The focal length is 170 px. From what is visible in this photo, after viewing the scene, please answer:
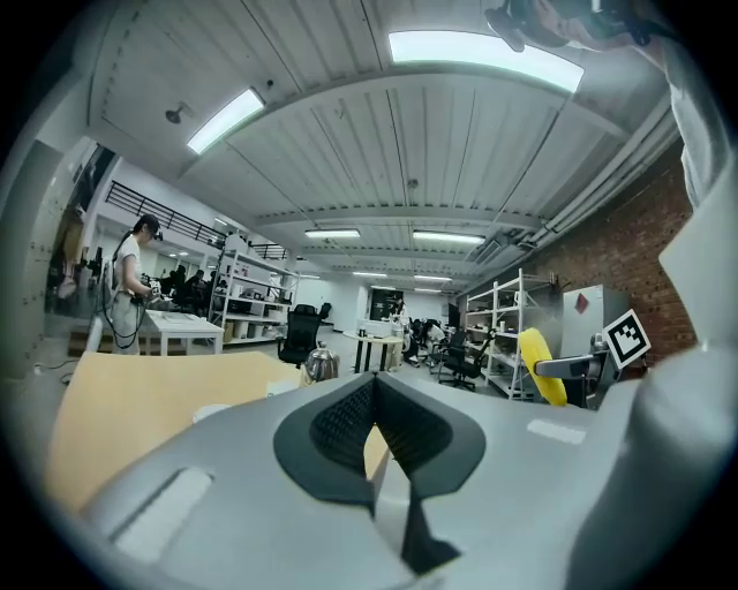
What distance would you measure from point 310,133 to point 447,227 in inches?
103.74

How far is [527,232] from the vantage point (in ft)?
7.59

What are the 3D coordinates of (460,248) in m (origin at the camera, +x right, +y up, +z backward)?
(2.072, 0.959, -3.739)

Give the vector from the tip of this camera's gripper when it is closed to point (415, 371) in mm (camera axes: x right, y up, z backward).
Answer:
(892, -1638, -3195)

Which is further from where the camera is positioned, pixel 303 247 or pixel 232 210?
pixel 303 247

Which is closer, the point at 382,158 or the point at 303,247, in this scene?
the point at 382,158

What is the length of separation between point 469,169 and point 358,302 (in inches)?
167.32

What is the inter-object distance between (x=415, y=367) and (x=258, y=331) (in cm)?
353.8

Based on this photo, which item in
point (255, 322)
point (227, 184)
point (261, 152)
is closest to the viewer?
point (261, 152)

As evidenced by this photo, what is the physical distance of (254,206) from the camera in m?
2.86

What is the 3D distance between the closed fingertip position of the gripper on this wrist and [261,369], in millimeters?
944

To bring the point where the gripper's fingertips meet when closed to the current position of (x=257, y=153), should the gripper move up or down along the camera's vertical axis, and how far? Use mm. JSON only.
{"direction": "up", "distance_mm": 1768}

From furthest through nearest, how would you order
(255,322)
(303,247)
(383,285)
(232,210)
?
(383,285) → (303,247) → (255,322) → (232,210)

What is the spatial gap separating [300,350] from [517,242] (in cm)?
400.4

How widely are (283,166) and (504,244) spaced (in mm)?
3800

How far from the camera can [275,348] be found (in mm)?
3352

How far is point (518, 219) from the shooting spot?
2.10 metres

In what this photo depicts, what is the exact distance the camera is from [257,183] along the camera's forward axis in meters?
2.20

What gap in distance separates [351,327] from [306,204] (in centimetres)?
357.6

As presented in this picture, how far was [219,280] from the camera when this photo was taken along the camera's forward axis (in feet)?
9.23

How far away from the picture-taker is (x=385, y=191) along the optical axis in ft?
7.56

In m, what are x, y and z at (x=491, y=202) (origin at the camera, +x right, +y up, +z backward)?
(1.732, 1.261, -2.061)

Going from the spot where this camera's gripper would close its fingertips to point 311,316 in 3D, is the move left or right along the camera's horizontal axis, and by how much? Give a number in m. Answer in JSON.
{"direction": "left", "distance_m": 0.894}

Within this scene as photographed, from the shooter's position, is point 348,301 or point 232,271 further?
point 348,301

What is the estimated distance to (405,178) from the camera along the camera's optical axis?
1.98 m

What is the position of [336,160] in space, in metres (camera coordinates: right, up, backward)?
(-0.431, 1.563, -1.803)

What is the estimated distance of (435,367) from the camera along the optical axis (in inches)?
142.63
